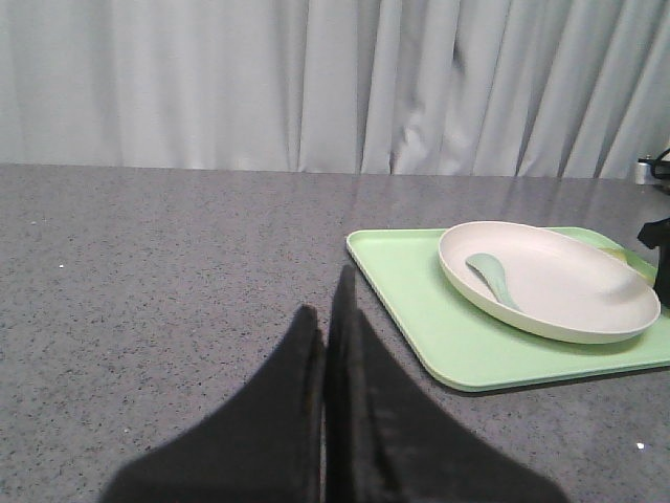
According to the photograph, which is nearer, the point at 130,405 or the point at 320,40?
the point at 130,405

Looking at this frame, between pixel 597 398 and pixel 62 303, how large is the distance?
45.0 cm

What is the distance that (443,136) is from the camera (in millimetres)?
886

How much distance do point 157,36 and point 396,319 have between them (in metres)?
0.488

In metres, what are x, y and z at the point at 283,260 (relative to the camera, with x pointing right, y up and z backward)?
(-0.057, -0.035, -0.553)

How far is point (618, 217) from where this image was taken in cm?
82.5

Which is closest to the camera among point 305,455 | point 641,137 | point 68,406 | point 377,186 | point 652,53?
point 305,455

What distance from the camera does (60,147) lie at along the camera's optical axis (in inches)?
27.64

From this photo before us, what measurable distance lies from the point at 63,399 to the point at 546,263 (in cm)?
51.9

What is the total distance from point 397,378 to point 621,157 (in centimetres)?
108.4

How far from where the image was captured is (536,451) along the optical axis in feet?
1.184

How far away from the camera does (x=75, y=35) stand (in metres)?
0.646

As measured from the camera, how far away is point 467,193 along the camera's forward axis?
83.6 centimetres

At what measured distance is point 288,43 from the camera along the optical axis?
0.730m

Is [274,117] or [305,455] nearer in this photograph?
[305,455]

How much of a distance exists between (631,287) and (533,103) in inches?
17.81

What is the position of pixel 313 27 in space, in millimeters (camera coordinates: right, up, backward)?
(-31, 279, -717)

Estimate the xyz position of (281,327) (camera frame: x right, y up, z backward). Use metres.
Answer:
(-0.048, -0.086, -0.447)

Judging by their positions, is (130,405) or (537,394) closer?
(130,405)

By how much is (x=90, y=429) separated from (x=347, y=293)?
0.287 meters

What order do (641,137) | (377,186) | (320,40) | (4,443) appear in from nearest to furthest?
(4,443) < (320,40) < (377,186) < (641,137)

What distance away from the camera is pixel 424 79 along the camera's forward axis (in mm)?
812

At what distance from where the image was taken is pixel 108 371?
37.4 cm
